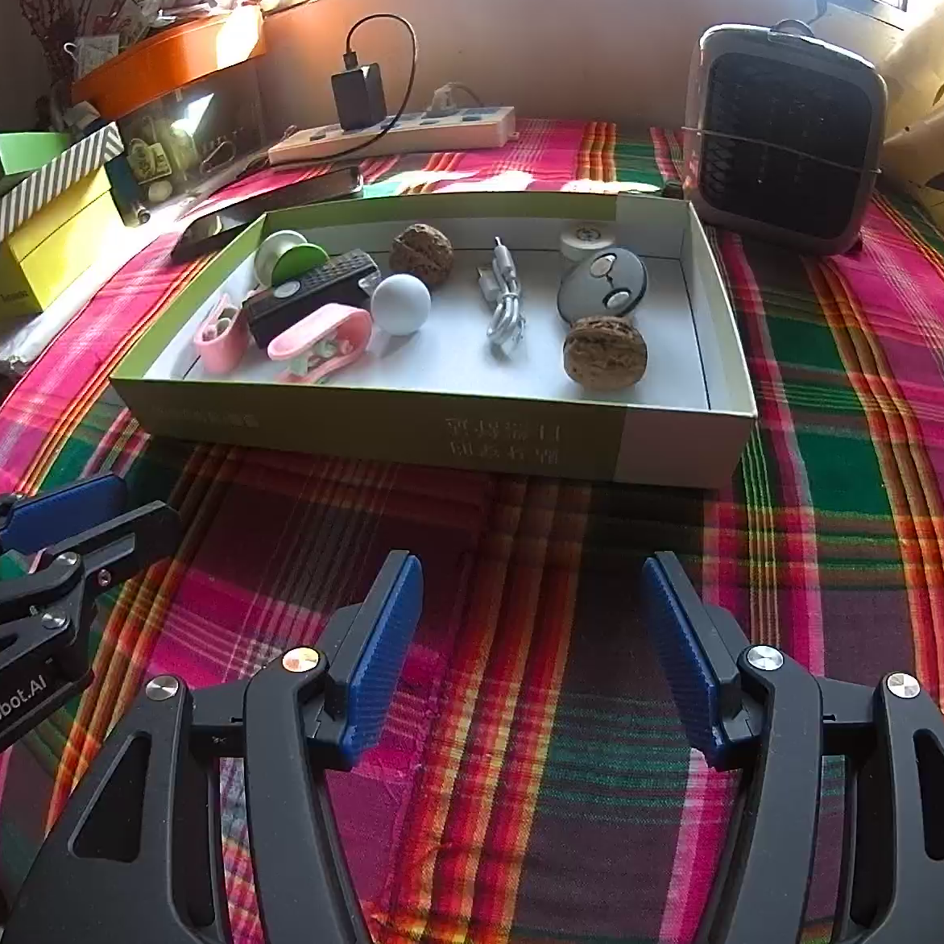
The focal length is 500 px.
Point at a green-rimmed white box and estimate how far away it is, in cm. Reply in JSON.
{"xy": [430, 396], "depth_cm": 13.6}
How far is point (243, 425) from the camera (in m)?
0.162
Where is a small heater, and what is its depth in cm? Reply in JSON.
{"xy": [783, 131], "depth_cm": 20.5}
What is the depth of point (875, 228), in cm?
30.2
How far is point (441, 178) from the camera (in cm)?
33.9
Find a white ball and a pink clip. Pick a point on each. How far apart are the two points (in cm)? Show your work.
White ball: at (403, 302), depth ≈ 19.6 cm
Pink clip: at (331, 338), depth ≈ 19.0 cm
Difference in the image plane ≈ 3.3 cm
Depth difference = 19.6 − 19.0 = 0.6 cm
Distance = √(difference in the image plane² + depth difference²) = √(3.3² + 0.6²) = 3.4 cm
